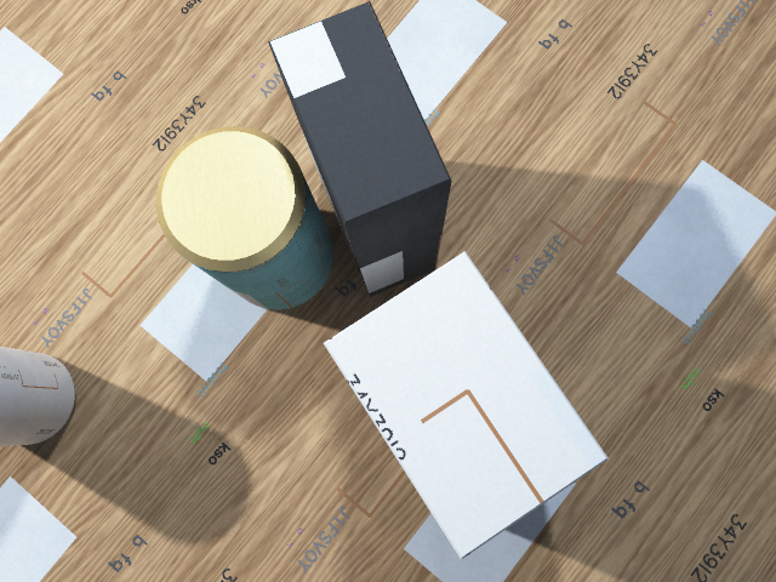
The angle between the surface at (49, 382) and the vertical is 0 degrees.
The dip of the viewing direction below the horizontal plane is 80 degrees.
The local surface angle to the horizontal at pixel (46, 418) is 90 degrees.
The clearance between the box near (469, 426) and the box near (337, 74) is 2.5cm.
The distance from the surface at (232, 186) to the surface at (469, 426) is 14.5cm.
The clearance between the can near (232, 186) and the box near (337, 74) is 0.8cm.
